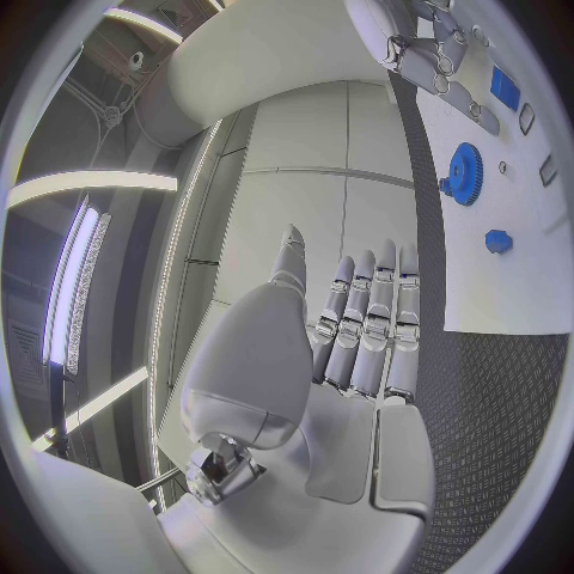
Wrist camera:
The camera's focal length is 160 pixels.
- which is deeper pixel [223, 173] or pixel [280, 132]
= pixel [223, 173]
- which is deeper pixel [193, 230] or pixel [337, 237]
= pixel [193, 230]
- What distance separates pixel [295, 117] from the camera in cm? Digits only.
= 110.1
- Pixel [304, 148] is how far from the camera in cm? Digits only.
= 106.4
